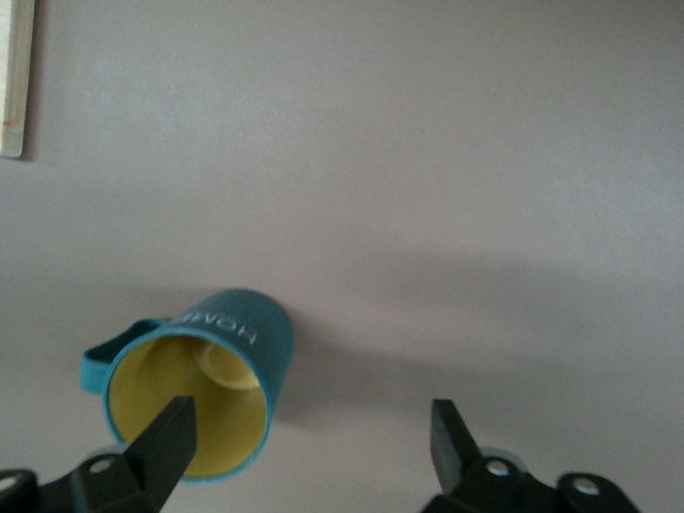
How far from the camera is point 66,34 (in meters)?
0.259

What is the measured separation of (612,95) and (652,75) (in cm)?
2.5

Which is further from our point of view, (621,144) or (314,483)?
(314,483)

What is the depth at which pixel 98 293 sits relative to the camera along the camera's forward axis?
0.285m

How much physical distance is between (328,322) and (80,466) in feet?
0.614

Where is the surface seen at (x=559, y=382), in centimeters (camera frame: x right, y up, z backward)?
(14.9, -8.6, -28.4)

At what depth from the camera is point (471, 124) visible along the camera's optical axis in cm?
26.0

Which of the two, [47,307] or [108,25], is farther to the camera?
[47,307]

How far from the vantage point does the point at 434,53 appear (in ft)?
0.833

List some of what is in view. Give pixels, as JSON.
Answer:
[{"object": "cup", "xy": [231, 358]}]

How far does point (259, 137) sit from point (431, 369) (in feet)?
0.635

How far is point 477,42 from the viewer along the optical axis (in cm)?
25.2

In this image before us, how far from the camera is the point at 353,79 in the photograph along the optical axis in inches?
10.15

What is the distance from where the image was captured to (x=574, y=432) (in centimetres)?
29.0

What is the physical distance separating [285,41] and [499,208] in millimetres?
172

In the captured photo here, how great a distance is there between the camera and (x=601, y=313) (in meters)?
0.276

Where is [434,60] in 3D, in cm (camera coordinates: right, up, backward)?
(5.6, 12.2, -25.5)
